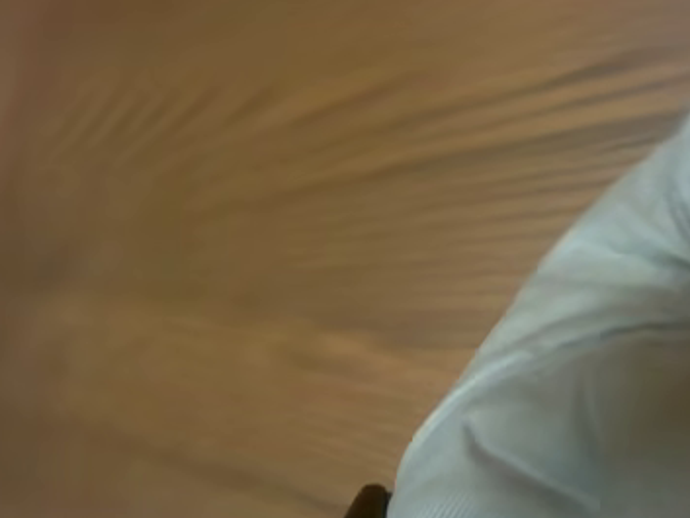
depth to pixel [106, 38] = 43 centimetres
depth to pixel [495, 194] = 25 centimetres
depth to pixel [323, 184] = 30 centimetres
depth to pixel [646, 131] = 22 centimetres
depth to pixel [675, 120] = 21 centimetres
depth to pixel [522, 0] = 26 centimetres
